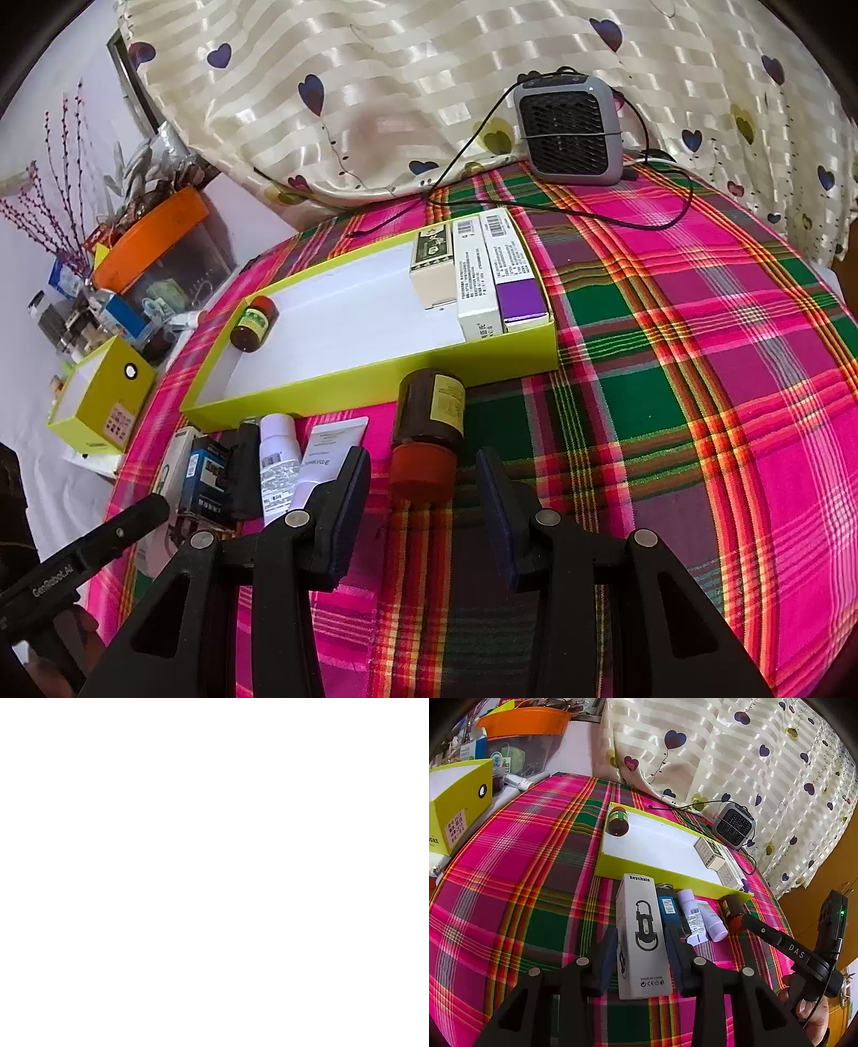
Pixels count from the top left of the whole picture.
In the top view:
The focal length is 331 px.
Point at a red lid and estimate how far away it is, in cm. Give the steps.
Location: (423, 472)
Edges: (390, 470), (455, 476)
Size in the image = √((455 - 390)² + (476 - 470)²) = 65 px
True size ≈ 2.6 cm
Depth = focal length · true size / size in the image = 331 · 2.6 / 65 = 13.2 cm
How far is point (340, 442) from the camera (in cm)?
16.9
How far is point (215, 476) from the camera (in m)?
0.16
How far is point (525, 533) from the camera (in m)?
0.07
